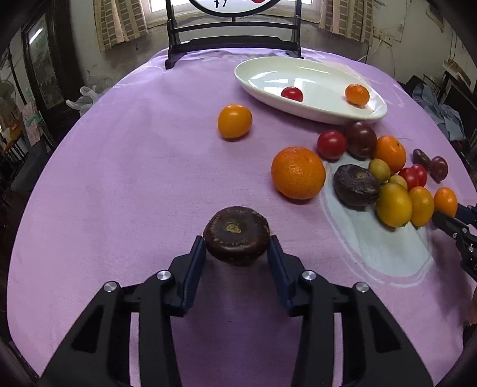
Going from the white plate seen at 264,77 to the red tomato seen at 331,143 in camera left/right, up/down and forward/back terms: 4.3cm right, 15.9cm down and 11.7cm back.
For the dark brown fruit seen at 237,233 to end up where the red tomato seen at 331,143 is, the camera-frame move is 9.2cm right, 7.4cm up and 4.5cm forward.
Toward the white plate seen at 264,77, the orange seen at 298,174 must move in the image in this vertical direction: up.
